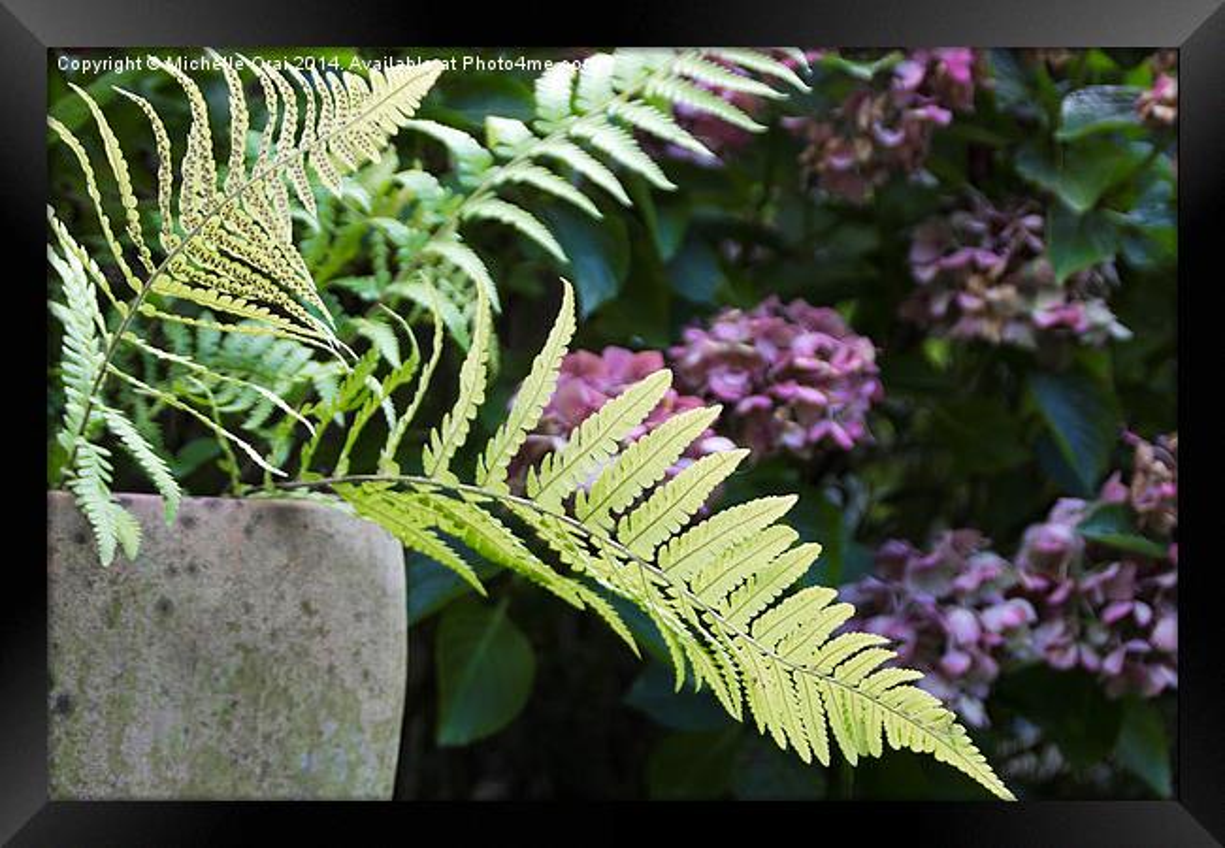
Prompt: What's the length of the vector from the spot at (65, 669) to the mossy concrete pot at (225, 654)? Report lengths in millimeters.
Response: 101 millimeters

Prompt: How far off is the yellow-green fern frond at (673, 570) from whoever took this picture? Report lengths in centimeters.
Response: 117.3 centimeters

